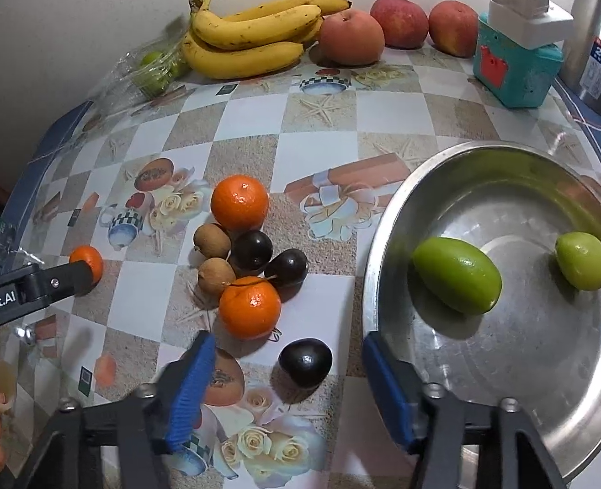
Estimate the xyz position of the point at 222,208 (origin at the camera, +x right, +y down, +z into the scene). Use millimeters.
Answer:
(-51, -24, 178)

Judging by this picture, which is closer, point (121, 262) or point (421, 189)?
point (421, 189)

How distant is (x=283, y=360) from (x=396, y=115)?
21.5 cm

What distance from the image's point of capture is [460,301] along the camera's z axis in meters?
0.13

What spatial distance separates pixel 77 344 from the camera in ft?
0.63

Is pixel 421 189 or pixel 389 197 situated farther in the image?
pixel 389 197

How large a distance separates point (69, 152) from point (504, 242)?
23.44 inches

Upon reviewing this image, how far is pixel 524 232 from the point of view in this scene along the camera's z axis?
15.9cm

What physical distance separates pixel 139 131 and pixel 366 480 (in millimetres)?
418

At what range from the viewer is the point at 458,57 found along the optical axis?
25.5 cm

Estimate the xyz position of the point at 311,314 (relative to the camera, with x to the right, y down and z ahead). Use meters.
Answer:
(0.007, 0.043, 0.169)

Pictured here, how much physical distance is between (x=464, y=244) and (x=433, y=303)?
0.137 ft

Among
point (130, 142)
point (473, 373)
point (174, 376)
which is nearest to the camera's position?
point (174, 376)

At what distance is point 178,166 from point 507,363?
1.035 ft

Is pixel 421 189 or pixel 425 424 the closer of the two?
pixel 425 424

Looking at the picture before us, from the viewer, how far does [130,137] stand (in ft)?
0.98

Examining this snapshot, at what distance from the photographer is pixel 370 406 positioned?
139mm

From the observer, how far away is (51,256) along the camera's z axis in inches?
9.95

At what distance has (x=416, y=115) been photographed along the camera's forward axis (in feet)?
0.71

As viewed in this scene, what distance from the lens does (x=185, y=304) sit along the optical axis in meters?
0.19

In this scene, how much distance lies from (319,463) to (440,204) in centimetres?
18.0

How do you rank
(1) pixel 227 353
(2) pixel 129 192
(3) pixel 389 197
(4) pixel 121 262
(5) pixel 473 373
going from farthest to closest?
(2) pixel 129 192 → (4) pixel 121 262 → (3) pixel 389 197 → (1) pixel 227 353 → (5) pixel 473 373

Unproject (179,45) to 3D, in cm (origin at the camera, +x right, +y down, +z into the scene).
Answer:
(-15.9, -27.6, 28.7)
